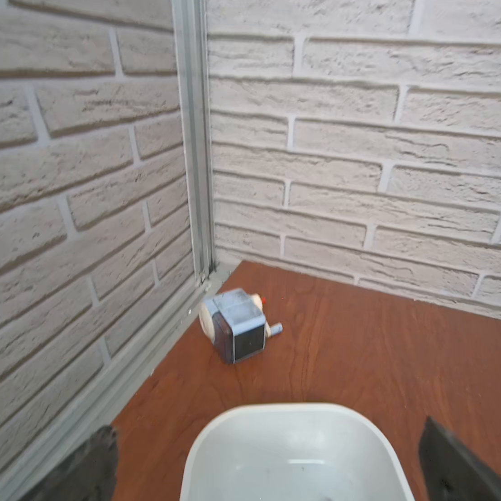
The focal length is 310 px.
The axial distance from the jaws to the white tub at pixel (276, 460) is 11.4 cm.
